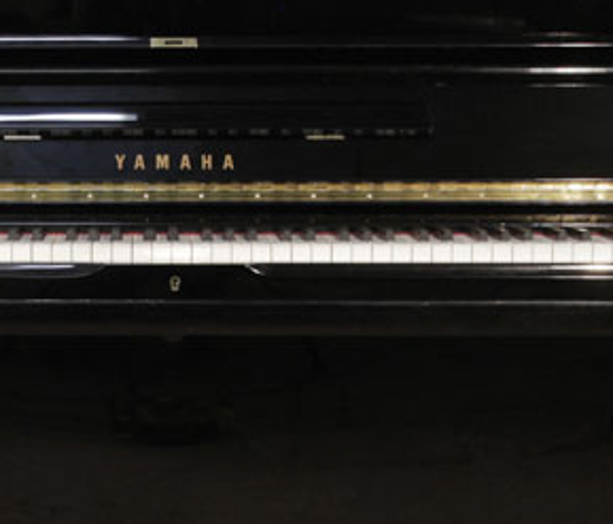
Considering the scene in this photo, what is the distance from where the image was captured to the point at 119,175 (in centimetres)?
247

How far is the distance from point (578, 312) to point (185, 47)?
0.70 metres

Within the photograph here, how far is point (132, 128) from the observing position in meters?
2.49

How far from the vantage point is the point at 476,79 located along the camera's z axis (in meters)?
2.58

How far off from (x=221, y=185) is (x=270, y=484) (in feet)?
1.63

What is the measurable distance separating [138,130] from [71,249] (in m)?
0.24

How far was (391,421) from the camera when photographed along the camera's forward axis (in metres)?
2.65

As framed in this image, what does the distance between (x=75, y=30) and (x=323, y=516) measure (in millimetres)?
835

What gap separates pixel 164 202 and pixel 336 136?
0.27 metres

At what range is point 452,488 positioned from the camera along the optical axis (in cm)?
267

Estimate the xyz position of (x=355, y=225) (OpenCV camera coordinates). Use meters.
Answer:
(0.07, -0.05, 2.48)

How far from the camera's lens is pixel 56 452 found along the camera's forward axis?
2.63 m

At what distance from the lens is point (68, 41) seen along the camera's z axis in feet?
8.37

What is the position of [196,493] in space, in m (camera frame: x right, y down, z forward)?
(-0.17, 0.36, 2.65)

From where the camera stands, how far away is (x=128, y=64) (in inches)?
101

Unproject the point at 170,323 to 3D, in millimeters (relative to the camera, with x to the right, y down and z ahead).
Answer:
(-185, 84, 2341)

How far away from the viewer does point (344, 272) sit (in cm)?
236

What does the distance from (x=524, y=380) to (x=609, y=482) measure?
206 millimetres
